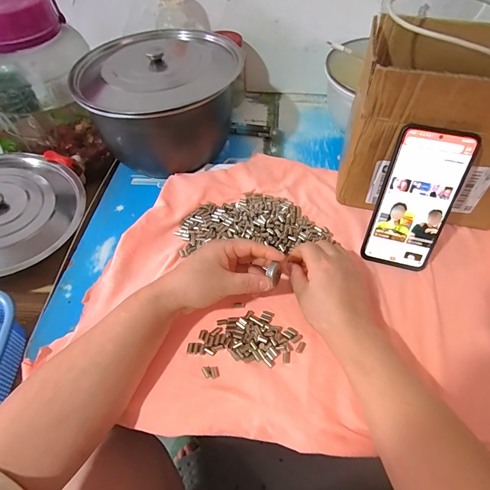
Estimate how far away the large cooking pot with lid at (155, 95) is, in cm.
48.9
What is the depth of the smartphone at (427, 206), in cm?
36.1
